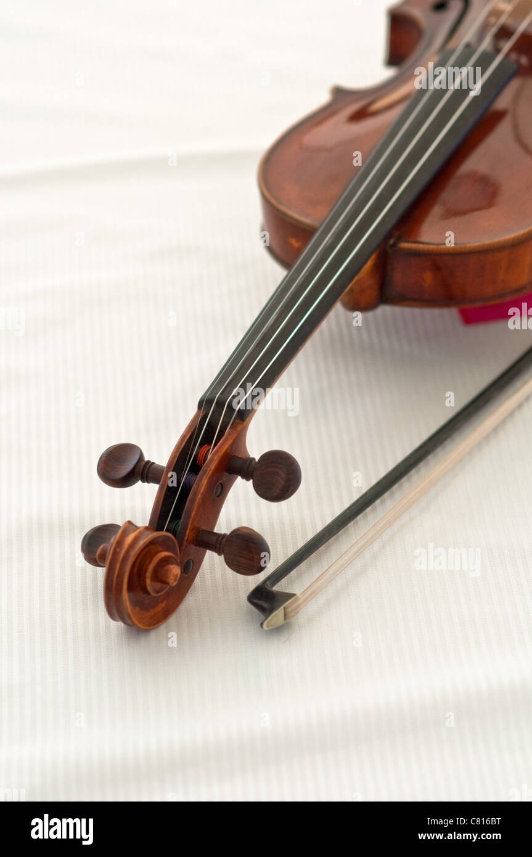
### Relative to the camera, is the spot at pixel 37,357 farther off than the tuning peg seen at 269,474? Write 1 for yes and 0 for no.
1

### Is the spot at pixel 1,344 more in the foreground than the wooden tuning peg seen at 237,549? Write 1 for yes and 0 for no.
0

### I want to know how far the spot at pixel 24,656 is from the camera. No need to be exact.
0.72 m.

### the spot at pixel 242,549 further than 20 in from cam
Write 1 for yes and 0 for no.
1

